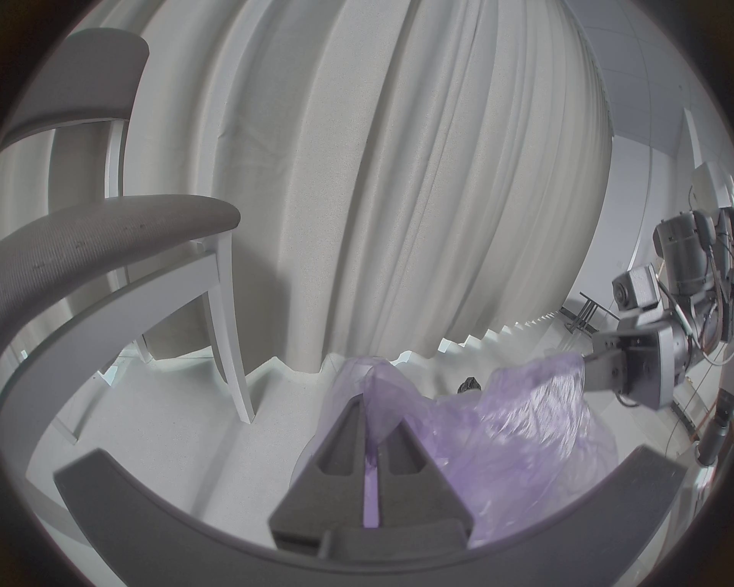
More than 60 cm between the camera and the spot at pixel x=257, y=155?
No
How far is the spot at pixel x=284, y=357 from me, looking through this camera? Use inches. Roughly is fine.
20
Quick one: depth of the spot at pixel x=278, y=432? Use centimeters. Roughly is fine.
37
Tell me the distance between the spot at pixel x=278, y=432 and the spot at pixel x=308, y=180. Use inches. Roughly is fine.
21
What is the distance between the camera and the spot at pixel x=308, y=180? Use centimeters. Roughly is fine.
34
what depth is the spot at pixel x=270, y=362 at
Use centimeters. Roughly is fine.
54
